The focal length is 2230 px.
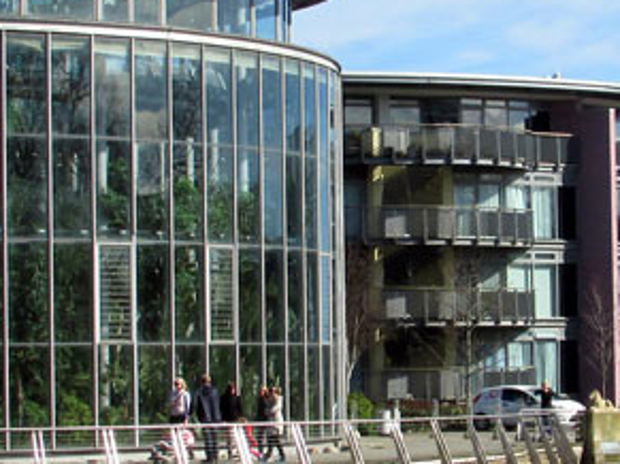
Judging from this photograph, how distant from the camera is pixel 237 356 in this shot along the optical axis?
43700 mm

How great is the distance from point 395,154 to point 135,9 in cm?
2601

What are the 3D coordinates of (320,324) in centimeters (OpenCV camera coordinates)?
(22, 194, 4676)

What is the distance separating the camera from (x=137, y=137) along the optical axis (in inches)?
1662

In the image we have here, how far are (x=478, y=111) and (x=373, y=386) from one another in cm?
1001

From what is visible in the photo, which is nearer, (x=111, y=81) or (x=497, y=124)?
(x=111, y=81)

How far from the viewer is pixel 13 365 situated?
4074 cm

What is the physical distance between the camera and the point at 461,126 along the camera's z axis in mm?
69670

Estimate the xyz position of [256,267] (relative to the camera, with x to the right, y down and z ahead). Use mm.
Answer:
(-1058, 697, 44233)

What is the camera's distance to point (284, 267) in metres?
45.0

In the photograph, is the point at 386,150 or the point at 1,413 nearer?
the point at 1,413

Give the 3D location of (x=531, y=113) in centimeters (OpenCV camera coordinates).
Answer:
(733, -391, 7368)

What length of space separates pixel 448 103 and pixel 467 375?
982 cm

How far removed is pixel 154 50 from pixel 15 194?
4.11 metres

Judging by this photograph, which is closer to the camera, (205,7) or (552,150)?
(205,7)

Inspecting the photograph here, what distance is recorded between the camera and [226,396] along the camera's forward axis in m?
41.6

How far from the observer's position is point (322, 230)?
4713 centimetres

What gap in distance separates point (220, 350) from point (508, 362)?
29199 millimetres

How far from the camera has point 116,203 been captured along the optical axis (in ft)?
137

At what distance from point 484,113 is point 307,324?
27593 millimetres

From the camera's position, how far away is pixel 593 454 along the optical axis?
48354 millimetres
